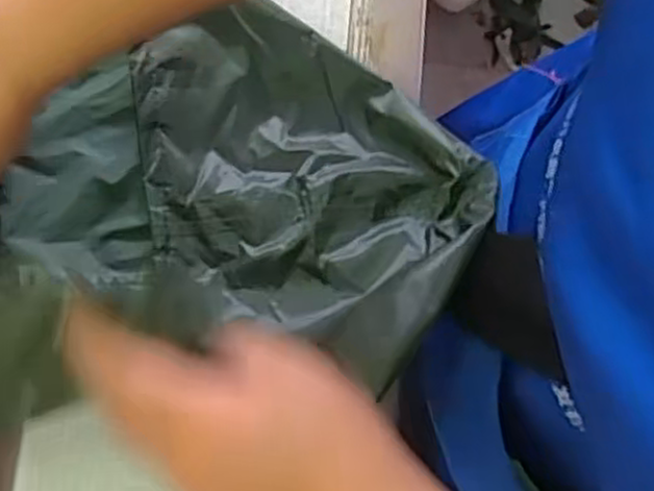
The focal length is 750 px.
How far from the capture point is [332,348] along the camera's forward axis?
1.239ft

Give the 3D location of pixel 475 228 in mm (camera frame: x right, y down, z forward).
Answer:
(75, -11, 423)

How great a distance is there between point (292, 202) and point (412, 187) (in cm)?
7.2

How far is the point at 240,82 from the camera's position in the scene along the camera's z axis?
1.520ft

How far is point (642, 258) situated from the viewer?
214 mm

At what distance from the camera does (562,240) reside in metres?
0.253

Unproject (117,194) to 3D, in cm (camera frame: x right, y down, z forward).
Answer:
(-12.7, -3.1, 43.8)

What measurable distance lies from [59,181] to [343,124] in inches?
6.98

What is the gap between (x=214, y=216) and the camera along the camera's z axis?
44.2 cm

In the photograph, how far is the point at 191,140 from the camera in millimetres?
453

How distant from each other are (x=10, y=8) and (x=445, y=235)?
0.264 meters

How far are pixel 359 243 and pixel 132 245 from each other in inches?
5.28

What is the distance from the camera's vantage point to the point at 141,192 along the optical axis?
0.443 meters

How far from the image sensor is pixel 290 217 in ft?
1.465

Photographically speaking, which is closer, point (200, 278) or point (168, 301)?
point (168, 301)

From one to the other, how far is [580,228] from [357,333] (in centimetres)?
16.3

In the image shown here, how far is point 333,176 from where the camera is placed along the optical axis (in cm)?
45.7

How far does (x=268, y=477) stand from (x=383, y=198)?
0.701 ft

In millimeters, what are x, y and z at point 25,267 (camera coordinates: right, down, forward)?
(-172, 12, 409)
